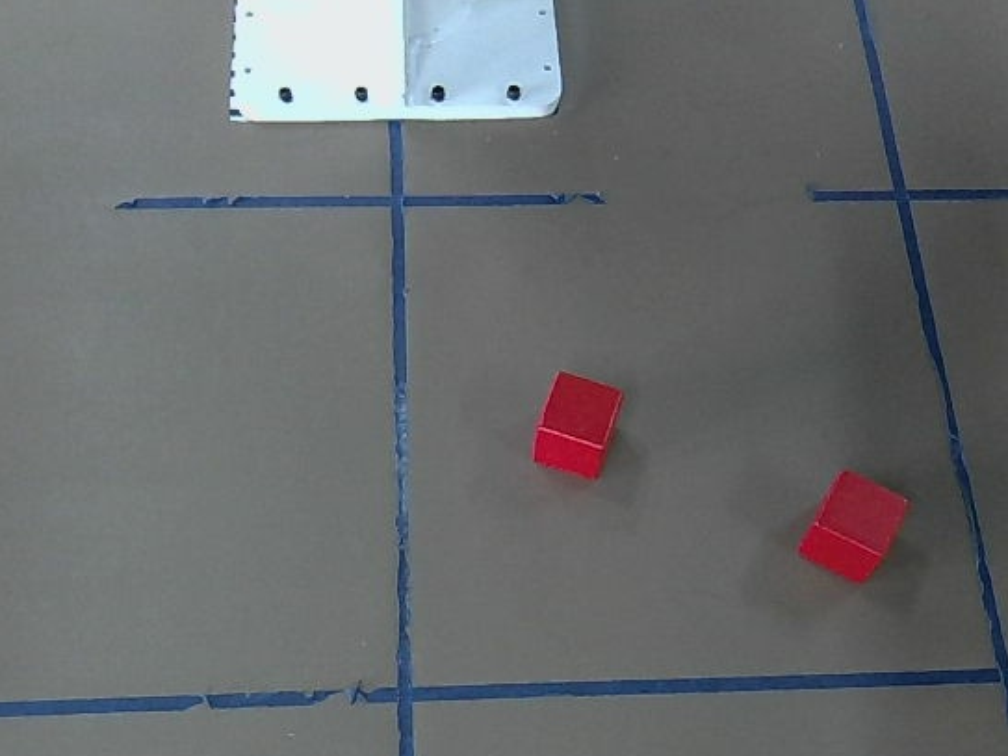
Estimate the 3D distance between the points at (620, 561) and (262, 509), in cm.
24.8
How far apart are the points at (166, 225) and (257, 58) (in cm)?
16.6
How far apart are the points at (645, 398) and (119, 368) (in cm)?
38.0
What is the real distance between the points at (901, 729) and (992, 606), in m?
0.115
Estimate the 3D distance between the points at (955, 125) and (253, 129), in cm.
57.2
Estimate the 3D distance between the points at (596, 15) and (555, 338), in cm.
31.9
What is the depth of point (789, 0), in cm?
110.1
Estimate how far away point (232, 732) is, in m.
0.817
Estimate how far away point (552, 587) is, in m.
0.871
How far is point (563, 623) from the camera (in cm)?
85.6
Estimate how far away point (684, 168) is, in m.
1.021
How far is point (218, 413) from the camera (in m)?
0.914
